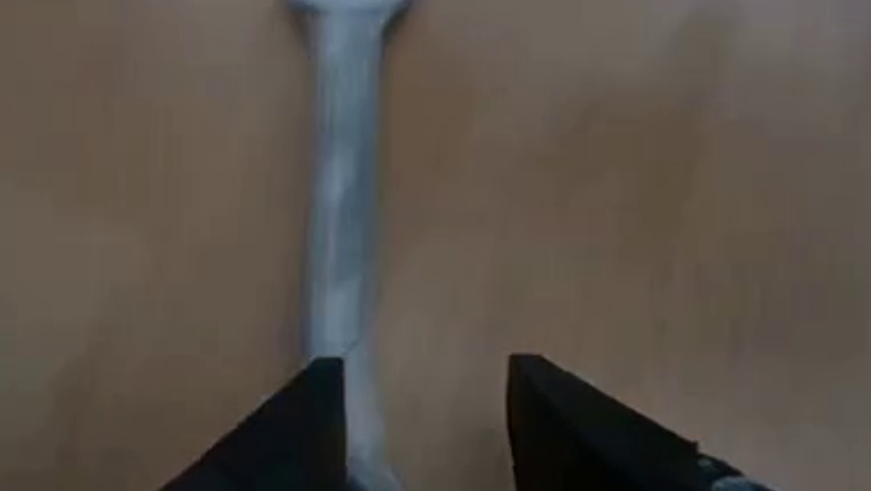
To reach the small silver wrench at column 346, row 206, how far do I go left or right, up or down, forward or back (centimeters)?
Shift 1.1 cm to the left, 1.8 cm up and 3.4 cm forward.
